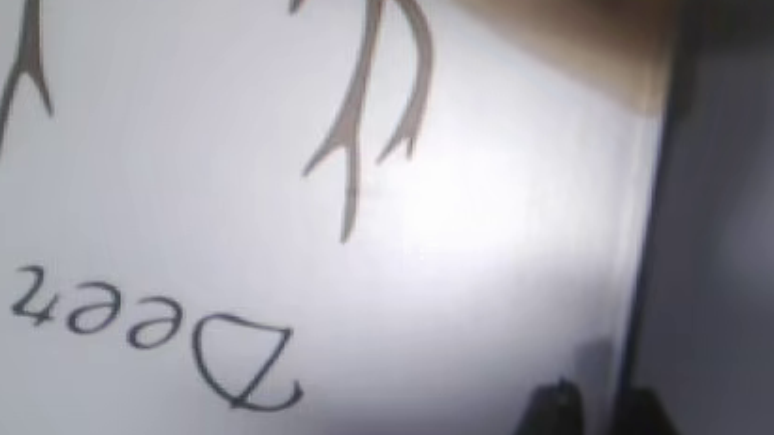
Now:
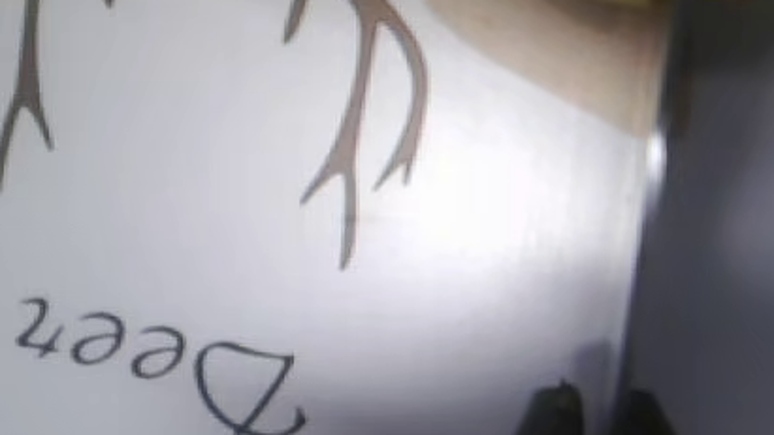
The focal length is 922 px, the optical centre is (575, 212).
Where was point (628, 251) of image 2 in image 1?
[633, 239]
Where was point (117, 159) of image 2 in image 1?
[118, 127]
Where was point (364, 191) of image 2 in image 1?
[367, 164]
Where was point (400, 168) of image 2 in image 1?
[403, 142]
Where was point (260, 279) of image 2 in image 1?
[260, 251]
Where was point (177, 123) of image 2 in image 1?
[180, 93]
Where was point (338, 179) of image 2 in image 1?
[340, 152]
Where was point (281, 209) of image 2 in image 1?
[282, 182]
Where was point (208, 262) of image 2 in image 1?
[207, 233]
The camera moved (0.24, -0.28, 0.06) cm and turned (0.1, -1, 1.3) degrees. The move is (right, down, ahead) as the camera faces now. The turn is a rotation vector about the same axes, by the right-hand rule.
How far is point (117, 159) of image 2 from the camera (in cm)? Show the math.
In image 1: (118, 127)
Lens distortion: small
With the camera's turn undone = (118, 127) rotated by (-0.1, 1, -1.3) degrees = (136, 139)
Disparity in y = 139 - 159 = -20 px
Pixels from centre = 139 - 212 = -73 px
Depth = (focal length * move down - pixels from centre * move ahead) / disparity = (922 * (-0.28) - (-73) * 0.06) / (-20) = (-258.16 - (-4.38)) / (-20) = -253.78 / (-20) = 12.7 cm
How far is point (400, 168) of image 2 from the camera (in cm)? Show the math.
In image 1: (403, 142)
Lens distortion: small
With the camera's turn undone = (403, 142) rotated by (-0.1, 1, -1.3) degrees = (418, 148)
Disparity in y = 148 - 168 = -20 px
Pixels from centre = 148 - 212 = -64 px
Depth = (focal length * move down - pixels from centre * move ahead) / disparity = (922 * (-0.28) - (-64) * 0.06) / (-20) = (-258.16 - (-3.84)) / (-20) = -254.32 / (-20) = 12.7 cm
